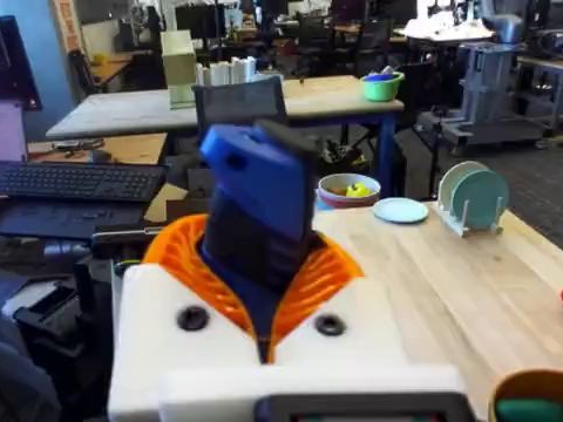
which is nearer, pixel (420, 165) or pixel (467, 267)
Pixel (467, 267).

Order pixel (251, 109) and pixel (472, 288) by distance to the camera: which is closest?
Pixel (472, 288).

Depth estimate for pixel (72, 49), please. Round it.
308 cm.

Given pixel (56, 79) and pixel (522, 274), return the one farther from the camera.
Pixel (56, 79).

